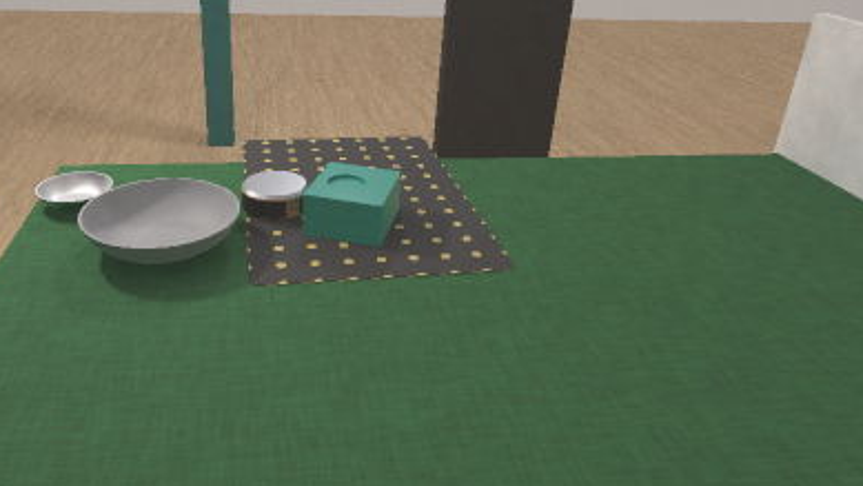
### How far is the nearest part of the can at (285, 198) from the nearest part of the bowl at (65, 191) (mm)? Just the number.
162

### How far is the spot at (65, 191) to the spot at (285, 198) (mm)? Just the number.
294

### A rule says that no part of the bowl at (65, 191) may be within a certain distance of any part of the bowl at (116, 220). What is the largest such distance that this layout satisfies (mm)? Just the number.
36

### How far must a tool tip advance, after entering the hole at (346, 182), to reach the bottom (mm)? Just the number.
5

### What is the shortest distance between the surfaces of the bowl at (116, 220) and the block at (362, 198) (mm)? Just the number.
73

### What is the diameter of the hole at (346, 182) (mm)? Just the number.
47

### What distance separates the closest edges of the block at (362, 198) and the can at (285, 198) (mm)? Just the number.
14

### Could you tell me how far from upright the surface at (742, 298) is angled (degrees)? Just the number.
90

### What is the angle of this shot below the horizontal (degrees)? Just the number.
29

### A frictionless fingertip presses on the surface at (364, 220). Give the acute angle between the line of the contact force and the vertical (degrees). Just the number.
90

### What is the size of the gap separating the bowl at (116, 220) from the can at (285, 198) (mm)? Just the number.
27

